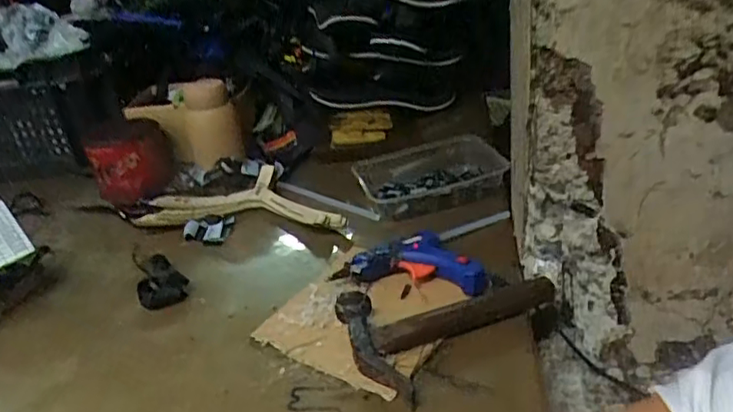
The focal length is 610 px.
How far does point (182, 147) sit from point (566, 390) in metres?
0.628

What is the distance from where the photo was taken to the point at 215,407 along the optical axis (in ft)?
1.585

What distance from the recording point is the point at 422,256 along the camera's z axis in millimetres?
605

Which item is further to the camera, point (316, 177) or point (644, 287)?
point (316, 177)

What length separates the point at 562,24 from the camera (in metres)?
0.413

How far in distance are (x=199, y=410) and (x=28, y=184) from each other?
2.232 feet

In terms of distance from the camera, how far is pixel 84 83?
3.022 ft

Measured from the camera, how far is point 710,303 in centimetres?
49.3

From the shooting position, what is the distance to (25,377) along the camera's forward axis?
54.0 cm

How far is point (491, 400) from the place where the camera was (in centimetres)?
46.1

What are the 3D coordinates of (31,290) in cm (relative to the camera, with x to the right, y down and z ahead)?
(-36.7, 9.3, 67.1)

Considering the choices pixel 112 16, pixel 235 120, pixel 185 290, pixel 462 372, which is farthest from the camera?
pixel 112 16

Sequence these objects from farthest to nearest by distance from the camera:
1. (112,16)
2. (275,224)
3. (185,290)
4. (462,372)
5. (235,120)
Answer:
1. (112,16)
2. (235,120)
3. (275,224)
4. (185,290)
5. (462,372)

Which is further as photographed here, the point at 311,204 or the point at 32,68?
the point at 32,68

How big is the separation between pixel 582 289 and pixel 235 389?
1.020 ft

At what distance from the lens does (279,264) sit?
67.1 centimetres

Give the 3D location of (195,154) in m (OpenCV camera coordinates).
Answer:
(-0.257, -0.077, 0.918)

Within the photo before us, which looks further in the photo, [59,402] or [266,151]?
[266,151]

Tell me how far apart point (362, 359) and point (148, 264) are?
12.15 inches

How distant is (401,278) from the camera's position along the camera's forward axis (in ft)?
1.978

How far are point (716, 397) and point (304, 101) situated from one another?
79.5 centimetres

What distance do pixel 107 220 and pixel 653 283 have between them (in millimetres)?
661

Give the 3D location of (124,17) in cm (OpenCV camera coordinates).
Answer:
(-41.0, -31.9, 103.5)
